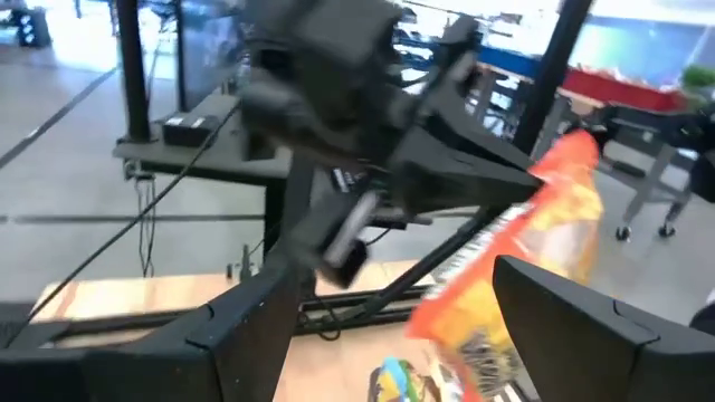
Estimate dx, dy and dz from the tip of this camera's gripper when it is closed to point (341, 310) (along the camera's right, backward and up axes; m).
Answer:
(-0.046, -0.575, -0.182)

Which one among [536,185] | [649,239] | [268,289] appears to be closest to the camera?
[268,289]

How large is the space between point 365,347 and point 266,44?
0.54 m

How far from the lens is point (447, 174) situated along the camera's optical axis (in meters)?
0.19

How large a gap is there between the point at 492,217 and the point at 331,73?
519 millimetres

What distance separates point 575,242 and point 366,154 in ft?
0.36

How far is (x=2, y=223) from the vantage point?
1.94m

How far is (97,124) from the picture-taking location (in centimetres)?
322.8

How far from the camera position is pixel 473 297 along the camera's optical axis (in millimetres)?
161

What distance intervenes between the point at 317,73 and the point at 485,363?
16.4cm

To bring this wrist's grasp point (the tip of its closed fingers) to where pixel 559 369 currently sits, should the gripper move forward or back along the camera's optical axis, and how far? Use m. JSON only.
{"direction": "back", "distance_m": 0.032}

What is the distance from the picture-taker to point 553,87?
53.9cm

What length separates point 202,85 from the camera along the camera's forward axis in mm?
808

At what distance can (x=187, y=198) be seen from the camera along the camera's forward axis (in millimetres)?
2497

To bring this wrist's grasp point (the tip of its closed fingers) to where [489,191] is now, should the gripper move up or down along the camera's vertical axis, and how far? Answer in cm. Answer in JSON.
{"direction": "up", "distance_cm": 2.6}

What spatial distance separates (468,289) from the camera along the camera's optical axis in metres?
0.16

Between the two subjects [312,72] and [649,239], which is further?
[649,239]

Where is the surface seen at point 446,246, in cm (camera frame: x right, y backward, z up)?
(15.3, -64.7, -7.4)

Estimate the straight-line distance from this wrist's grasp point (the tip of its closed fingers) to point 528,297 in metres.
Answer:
0.04

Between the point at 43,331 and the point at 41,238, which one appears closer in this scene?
the point at 43,331

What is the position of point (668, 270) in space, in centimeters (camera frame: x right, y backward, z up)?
(229.7, -266.7, -49.2)

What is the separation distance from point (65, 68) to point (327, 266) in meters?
5.61

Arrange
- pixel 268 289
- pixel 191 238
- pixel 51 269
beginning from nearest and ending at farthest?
pixel 268 289
pixel 51 269
pixel 191 238

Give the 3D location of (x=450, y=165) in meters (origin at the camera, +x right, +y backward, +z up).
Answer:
(0.047, -0.188, 0.020)

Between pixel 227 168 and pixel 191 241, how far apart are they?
1463 mm

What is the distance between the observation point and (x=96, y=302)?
605 millimetres
